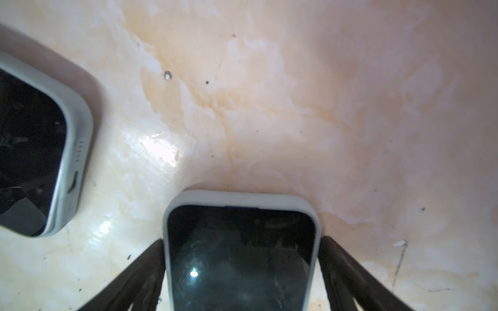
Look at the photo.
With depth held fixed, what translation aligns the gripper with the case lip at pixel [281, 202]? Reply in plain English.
Correction is 17 mm to the right and 31 mm up.
